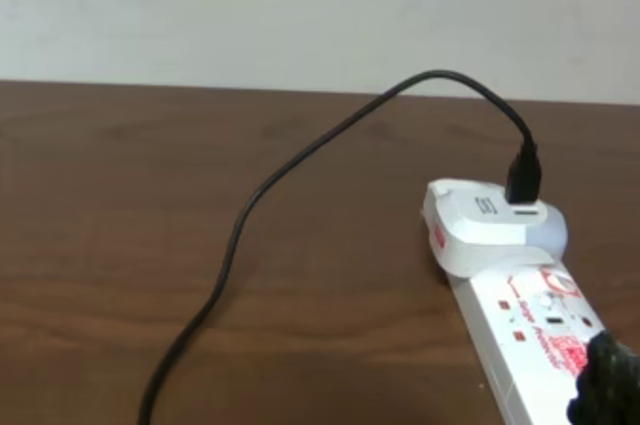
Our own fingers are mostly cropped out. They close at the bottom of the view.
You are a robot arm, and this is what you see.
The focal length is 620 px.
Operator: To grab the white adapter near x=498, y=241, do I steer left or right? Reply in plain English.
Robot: Right, judging by the image.
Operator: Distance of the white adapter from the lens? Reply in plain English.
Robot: It's roughly 329 mm from the lens.
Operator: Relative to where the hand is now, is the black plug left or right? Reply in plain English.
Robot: The answer is right.
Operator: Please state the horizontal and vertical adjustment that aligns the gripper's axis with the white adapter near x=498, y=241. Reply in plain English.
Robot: Move the gripper 129 mm to the right and 95 mm down.
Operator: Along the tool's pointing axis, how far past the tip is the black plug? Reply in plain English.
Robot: 235 mm more.
